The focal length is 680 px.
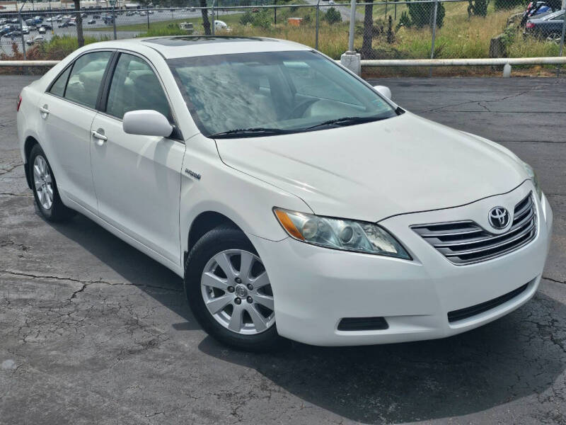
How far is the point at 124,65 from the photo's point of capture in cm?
506

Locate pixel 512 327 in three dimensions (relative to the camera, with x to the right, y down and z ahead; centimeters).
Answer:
(143, 72, 423)

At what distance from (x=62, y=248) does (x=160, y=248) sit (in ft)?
5.47

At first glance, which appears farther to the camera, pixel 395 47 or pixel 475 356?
pixel 395 47

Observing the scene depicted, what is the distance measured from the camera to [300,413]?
3.40 m

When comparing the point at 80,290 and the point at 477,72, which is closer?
the point at 80,290

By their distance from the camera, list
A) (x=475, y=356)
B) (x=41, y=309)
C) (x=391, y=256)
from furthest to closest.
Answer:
(x=41, y=309)
(x=475, y=356)
(x=391, y=256)

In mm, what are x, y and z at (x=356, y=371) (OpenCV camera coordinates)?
(406, 880, 3758)

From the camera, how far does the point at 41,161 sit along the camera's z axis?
245 inches

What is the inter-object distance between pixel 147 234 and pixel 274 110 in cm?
121

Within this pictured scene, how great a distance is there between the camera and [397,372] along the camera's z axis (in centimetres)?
373

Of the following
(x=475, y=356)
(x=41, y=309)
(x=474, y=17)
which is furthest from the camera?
(x=474, y=17)

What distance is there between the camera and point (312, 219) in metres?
3.38

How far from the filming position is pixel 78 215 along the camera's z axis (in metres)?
6.67

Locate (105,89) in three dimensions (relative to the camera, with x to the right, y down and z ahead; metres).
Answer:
(-1.36, -0.94, 5.20)

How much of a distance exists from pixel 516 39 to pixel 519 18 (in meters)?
4.93

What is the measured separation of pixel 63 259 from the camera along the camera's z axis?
555cm

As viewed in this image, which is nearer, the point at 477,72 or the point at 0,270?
the point at 0,270

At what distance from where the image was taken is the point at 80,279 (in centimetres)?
513

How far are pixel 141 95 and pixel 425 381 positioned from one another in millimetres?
2723

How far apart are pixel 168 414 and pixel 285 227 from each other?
1.11 metres

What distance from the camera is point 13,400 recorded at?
11.6 ft

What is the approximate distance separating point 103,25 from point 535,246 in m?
21.5
